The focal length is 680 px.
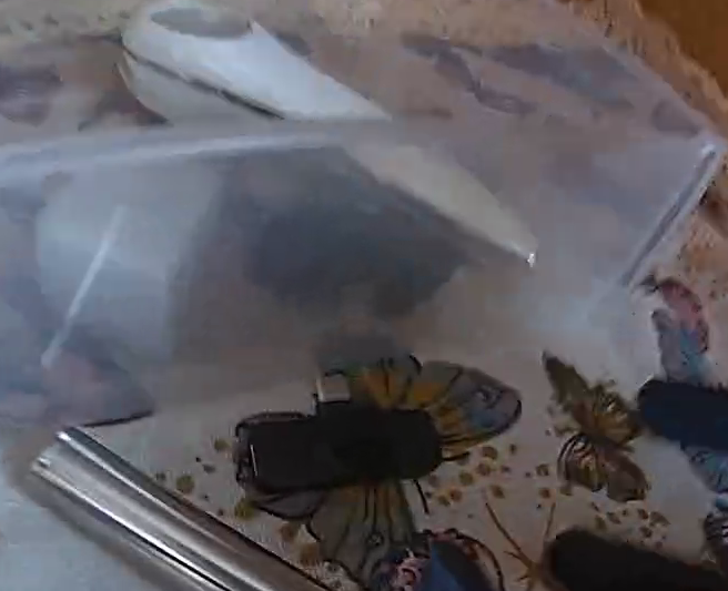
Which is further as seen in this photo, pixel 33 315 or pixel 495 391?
pixel 495 391

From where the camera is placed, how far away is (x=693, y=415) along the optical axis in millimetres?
168

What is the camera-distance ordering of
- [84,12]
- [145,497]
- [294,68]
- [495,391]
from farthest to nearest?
[84,12], [294,68], [495,391], [145,497]

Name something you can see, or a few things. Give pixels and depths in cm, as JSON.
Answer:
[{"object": "silver tube", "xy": [240, 577], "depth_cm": 12.3}]

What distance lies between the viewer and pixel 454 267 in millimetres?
158

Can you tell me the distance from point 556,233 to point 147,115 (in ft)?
0.460

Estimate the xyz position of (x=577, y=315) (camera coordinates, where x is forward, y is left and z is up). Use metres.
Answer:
(0.215, -0.070, -0.005)

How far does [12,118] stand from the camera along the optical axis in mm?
203

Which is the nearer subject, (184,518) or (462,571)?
(462,571)

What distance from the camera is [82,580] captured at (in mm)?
111

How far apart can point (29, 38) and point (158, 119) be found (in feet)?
0.263

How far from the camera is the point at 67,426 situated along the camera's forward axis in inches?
5.20

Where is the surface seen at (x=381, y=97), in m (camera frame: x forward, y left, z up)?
(0.280, -0.010, 0.083)

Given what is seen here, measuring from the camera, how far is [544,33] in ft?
0.714

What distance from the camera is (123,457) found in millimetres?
133

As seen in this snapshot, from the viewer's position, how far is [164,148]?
0.294ft

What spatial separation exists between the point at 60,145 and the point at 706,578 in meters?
0.134

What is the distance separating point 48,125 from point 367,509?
159mm
